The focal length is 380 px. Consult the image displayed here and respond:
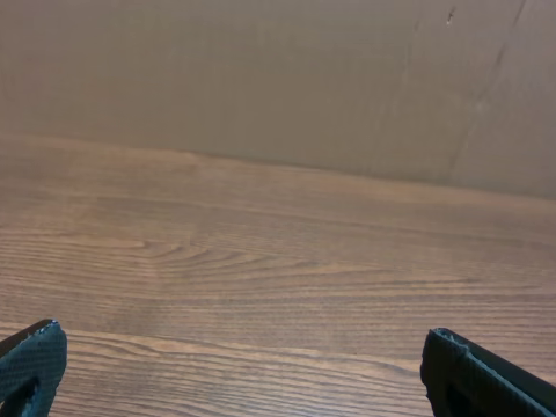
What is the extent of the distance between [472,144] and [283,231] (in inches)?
15.69

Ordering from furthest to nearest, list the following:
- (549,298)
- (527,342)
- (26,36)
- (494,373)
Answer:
(26,36), (549,298), (527,342), (494,373)

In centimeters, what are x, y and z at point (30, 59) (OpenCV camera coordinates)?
(-36.1, -21.8, 51.8)

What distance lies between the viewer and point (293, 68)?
561 millimetres

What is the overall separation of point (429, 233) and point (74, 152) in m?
0.516

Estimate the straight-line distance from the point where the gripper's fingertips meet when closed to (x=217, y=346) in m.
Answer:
0.214

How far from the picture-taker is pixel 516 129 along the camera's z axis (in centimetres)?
64.7

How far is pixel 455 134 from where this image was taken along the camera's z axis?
0.642 metres

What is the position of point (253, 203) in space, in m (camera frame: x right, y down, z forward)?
(-0.034, -0.007, 0.499)

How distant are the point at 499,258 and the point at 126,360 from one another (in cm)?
44.6

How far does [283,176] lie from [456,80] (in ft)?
0.993

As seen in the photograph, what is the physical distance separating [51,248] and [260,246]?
8.35 inches

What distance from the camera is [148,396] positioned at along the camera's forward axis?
0.805 feet

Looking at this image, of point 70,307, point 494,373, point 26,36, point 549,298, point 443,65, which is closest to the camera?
point 494,373

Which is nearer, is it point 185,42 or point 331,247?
point 331,247

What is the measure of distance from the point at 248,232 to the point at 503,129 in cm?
47.9

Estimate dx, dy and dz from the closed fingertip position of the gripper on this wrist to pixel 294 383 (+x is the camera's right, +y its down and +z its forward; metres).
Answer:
(0.021, 0.095, 0.182)

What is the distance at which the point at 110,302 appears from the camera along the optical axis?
0.308 meters

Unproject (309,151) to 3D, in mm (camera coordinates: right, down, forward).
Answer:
(51, -95, 630)

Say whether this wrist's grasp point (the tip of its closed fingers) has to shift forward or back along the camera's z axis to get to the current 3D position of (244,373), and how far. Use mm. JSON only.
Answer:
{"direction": "forward", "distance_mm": 181}

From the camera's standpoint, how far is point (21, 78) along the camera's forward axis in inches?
20.83

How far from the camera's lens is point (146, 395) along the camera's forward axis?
9.67 inches

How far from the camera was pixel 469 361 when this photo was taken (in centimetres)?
8.0

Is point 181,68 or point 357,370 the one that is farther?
point 181,68

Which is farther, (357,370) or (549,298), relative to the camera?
(549,298)

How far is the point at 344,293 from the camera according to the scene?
0.376 meters

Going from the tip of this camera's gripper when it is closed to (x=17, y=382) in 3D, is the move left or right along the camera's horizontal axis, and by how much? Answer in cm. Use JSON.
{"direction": "left", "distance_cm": 4.4}
